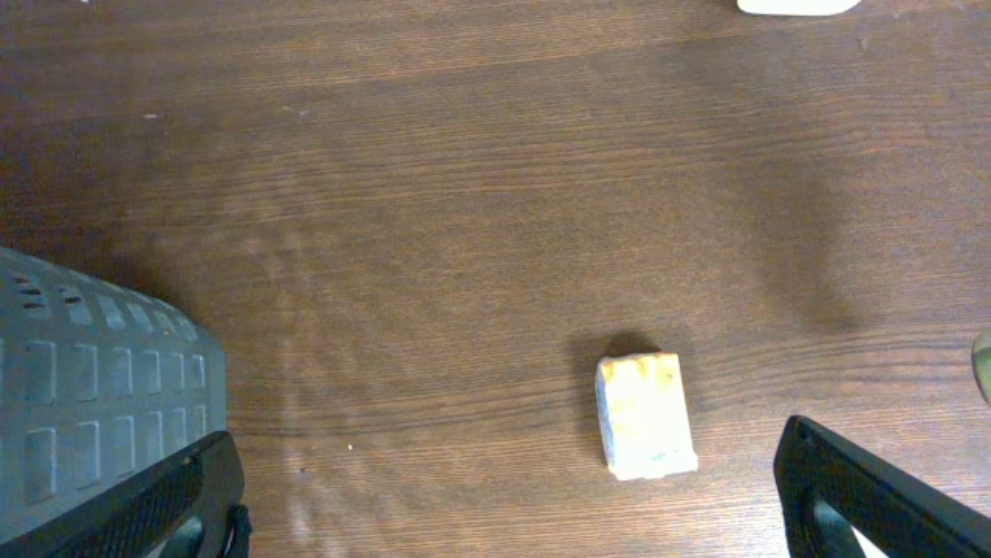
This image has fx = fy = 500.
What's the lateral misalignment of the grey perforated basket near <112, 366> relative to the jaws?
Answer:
18.6 cm to the left.
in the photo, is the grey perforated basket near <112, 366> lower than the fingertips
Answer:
No.
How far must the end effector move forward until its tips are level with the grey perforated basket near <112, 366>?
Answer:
Roughly 12.6 cm.
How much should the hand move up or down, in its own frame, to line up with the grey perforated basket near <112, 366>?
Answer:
7.1 cm down.
